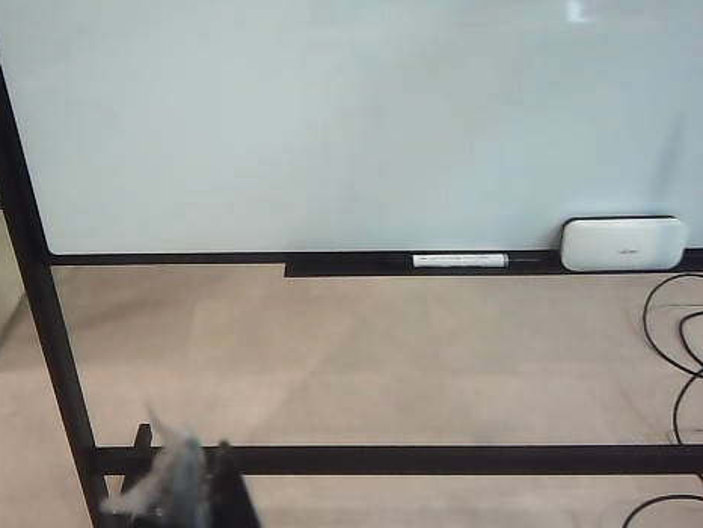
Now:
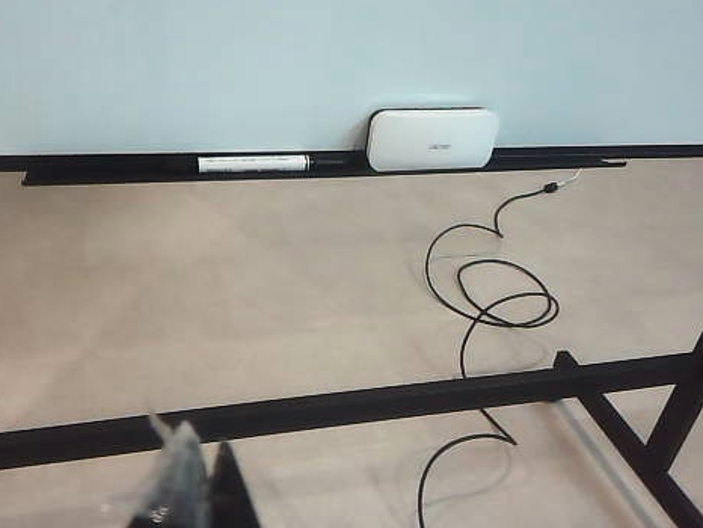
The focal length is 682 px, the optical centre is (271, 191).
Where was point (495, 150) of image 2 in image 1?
[687, 250]
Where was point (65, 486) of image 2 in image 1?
[298, 489]
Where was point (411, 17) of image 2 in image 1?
[598, 147]
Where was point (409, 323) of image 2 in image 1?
[622, 374]
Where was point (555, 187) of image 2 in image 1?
out of view
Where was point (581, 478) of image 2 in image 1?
out of view
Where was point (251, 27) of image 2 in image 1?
[458, 160]
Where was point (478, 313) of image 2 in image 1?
[700, 368]
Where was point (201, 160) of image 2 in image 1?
[415, 257]
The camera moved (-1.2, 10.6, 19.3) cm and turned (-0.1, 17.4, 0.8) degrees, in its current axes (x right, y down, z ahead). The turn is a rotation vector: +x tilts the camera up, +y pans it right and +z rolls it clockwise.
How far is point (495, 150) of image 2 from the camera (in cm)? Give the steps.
In image 1: (687, 250)
Lens distortion: small
Without the rotation = (687, 250) rotated by (0.1, -17.4, -0.8) degrees = (441, 238)
Parallax in y = 238 - 150 = 88 px
Pixels from centre = 238 - 191 = 47 px
Depth = (focal length · move down - pixels from centre · move ahead) / parallax = (682 · 10.6 - 47 · 19.3) / 88 = (7229.2 - 907.1) / 88 = 6322.1 / 88 = 71.8 cm
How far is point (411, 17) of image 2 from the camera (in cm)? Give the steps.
In image 1: (598, 147)
Lens distortion: small
Without the rotation = (598, 147) rotated by (0.1, -17.4, -0.8) degrees = (369, 147)
Parallax in y = 147 - 17 = 130 px
Pixels from centre = 147 - 191 = -44 px
Depth = (focal length · move down - pixels from centre · move ahead) / parallax = (682 · 10.6 - (-44) · 19.3) / 130 = (7229.2 - (-849.2)) / 130 = 8078.4 / 130 = 62.1 cm
